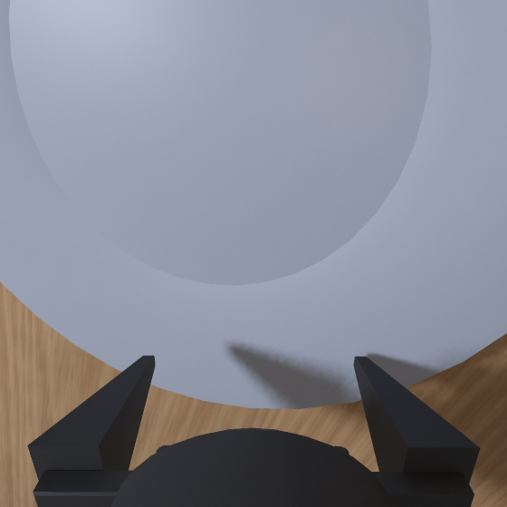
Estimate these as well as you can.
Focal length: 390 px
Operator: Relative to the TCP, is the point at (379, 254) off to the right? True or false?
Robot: true
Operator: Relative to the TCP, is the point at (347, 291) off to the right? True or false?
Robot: true
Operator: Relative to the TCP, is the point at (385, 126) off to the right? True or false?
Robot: true
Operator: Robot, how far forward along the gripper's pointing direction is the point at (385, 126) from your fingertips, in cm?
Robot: around 1.0 centimeters
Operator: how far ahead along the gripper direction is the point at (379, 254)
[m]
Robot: around 0.008 meters
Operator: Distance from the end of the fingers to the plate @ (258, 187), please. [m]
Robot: around 0.058 meters
